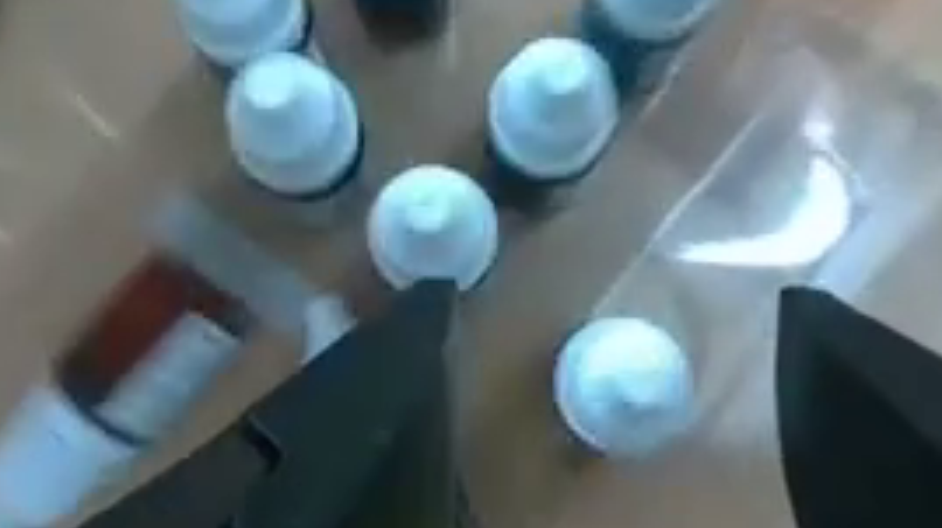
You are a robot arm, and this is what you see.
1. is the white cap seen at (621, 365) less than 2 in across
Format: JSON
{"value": true}
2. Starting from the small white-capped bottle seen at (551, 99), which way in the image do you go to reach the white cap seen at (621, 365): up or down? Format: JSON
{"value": "down"}
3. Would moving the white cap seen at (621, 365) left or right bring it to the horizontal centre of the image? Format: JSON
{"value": "left"}
